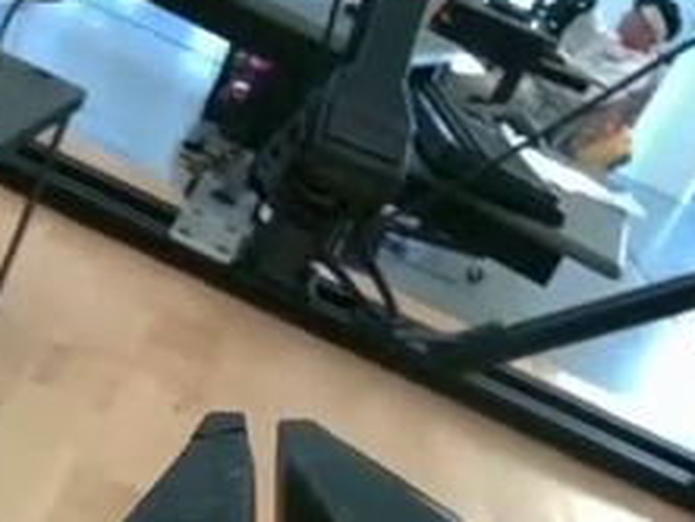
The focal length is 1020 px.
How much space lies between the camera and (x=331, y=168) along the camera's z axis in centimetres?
73.1

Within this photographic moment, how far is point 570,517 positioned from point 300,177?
29.0 centimetres

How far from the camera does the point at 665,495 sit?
79.0 centimetres

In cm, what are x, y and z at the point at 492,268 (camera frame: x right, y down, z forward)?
(15.4, 0.9, 118.2)

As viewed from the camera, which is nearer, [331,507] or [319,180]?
[331,507]

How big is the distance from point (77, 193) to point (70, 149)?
0.104 m

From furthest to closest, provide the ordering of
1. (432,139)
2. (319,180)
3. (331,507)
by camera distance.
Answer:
(432,139)
(319,180)
(331,507)

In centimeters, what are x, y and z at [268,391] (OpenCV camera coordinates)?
(-5.1, 8.1, 63.6)

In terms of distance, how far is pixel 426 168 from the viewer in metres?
1.134

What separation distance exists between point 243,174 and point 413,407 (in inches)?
10.61

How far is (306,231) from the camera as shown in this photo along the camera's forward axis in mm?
754

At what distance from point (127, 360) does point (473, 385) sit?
0.949 feet

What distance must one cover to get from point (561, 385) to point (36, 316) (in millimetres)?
453

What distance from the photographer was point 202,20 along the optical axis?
3.915 ft

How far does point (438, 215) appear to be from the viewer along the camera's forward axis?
1151 mm

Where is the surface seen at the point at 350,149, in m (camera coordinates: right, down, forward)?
(-0.001, -0.079, 0.734)

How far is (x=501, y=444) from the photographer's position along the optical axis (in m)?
0.738

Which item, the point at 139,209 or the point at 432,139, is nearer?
the point at 139,209

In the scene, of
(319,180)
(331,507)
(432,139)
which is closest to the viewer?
(331,507)

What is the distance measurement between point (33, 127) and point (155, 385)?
0.188 metres

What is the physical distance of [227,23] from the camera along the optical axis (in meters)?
1.188

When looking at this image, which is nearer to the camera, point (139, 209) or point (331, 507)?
point (331, 507)

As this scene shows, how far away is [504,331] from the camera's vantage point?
765mm
